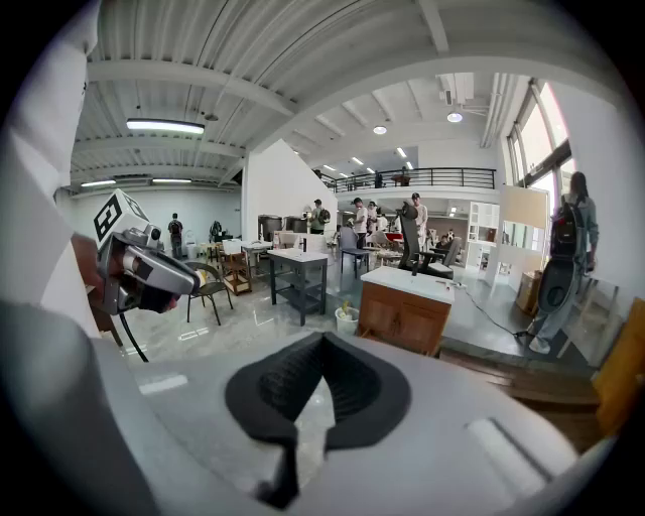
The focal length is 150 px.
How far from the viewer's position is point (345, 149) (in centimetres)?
676.3

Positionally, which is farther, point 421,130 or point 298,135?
point 298,135

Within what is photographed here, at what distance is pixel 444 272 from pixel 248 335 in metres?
2.206

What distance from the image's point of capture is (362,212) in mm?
3230

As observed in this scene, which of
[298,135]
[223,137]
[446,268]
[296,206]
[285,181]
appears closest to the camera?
[446,268]

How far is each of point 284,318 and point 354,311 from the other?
0.874 m

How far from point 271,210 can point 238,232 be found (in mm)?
3011

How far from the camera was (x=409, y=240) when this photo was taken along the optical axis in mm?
1521

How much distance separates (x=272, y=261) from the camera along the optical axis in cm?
200.7

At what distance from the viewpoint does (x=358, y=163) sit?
23.521 ft

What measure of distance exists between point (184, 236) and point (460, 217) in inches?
433.85

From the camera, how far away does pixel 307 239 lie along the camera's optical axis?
252.7 cm

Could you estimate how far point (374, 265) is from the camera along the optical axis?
3064mm

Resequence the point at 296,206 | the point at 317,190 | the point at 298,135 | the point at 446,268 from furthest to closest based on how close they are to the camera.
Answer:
the point at 298,135
the point at 317,190
the point at 296,206
the point at 446,268

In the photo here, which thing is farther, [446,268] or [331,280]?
[331,280]

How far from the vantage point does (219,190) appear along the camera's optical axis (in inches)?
197.38

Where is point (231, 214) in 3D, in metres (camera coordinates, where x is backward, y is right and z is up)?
(-5.572, -3.810, 1.790)

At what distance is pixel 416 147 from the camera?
5.513 metres

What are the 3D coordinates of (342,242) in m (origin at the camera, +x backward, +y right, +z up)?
(-2.685, 0.329, 0.271)

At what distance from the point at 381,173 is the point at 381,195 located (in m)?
1.173

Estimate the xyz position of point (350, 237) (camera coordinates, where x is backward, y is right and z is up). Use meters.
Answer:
(-2.783, 0.493, 0.376)

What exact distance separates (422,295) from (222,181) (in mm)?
6302
